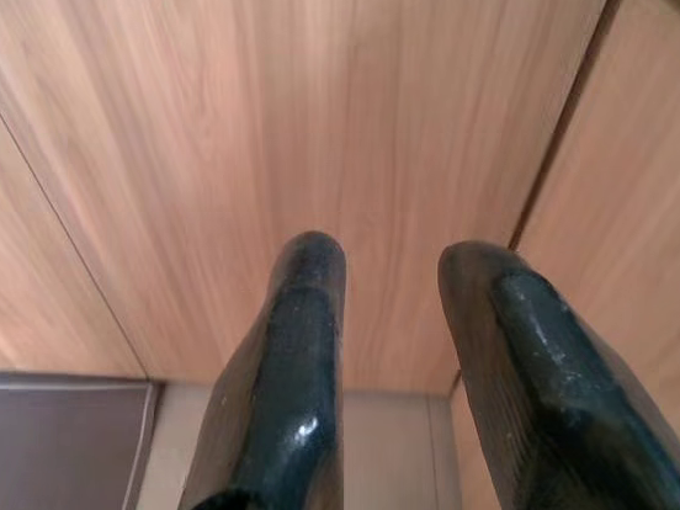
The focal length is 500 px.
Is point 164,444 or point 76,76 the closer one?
point 76,76

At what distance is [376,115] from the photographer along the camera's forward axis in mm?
440

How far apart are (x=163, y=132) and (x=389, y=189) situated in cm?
22.5

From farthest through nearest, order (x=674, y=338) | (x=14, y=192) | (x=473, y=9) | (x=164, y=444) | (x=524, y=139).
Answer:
(x=164, y=444), (x=14, y=192), (x=524, y=139), (x=473, y=9), (x=674, y=338)

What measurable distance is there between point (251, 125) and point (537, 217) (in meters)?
0.28

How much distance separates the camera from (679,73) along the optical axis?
0.28 meters

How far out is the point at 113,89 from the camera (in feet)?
1.47

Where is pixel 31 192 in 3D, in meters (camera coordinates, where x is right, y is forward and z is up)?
(-0.342, 0.555, 0.069)

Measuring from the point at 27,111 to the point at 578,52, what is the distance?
1.598ft

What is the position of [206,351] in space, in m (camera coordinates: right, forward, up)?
(-0.216, 0.805, -0.157)

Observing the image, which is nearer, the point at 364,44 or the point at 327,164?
the point at 364,44

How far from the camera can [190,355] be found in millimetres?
817

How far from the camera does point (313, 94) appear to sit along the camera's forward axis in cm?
43.0

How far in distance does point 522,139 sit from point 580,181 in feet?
0.24

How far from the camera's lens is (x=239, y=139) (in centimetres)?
47.4

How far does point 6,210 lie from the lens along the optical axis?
579mm

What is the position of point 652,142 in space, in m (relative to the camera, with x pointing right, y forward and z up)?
(0.192, 0.306, 0.069)

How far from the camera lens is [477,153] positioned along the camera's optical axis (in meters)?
0.46

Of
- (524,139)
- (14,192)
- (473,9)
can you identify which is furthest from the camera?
(14,192)

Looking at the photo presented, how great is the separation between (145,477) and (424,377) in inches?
18.64

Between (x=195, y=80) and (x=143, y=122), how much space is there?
0.247 feet

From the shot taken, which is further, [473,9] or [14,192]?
[14,192]

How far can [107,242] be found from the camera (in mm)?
607
